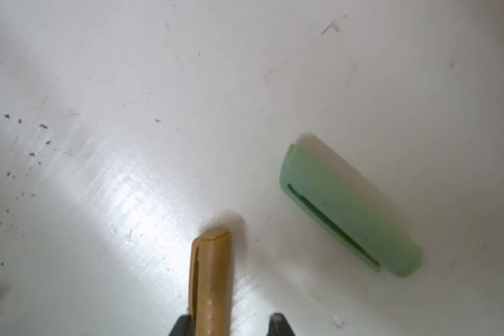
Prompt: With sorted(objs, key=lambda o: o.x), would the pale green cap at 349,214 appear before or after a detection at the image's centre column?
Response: after

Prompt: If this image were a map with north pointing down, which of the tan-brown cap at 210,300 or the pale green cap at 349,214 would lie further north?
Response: the tan-brown cap

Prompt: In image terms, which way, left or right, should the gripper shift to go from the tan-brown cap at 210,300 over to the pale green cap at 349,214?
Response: right

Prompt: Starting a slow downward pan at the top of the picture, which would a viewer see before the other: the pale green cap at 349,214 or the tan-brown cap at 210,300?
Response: the pale green cap

